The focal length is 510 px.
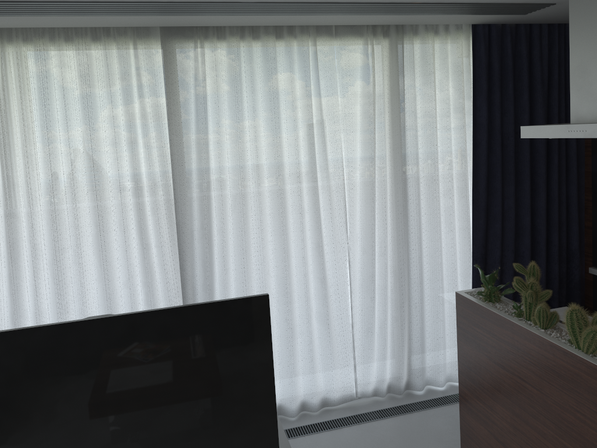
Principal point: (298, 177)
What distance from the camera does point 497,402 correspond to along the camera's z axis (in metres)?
2.57

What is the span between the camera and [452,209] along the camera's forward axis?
3.63 meters

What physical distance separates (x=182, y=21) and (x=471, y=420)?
2.72 metres

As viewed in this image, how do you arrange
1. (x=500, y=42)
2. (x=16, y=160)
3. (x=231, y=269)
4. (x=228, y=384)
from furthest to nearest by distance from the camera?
1. (x=500, y=42)
2. (x=231, y=269)
3. (x=16, y=160)
4. (x=228, y=384)

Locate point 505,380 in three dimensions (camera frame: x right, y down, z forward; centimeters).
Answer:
(100, 98, 249)

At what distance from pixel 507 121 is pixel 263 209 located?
6.04 feet

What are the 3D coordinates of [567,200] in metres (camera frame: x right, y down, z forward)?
(2.02, 0.17, 3.87)

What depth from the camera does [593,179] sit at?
377 centimetres

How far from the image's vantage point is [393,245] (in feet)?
11.7

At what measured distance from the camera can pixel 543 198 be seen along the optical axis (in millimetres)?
3720

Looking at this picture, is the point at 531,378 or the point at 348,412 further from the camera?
the point at 348,412

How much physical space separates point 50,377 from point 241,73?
2.03 meters

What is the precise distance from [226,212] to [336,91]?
1.06 m

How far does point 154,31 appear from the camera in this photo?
309 centimetres

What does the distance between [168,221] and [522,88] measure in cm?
260

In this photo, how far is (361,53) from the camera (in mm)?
3414

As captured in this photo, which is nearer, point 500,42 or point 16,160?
point 16,160

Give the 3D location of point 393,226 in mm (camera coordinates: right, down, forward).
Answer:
(660, 336, 3565)

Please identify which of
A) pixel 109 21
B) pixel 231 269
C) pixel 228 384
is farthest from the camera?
pixel 231 269

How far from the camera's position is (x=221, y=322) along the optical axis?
1.93 m

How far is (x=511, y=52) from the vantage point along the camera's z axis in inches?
141

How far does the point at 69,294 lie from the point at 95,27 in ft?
5.21

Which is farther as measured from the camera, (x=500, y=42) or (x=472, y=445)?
(x=500, y=42)
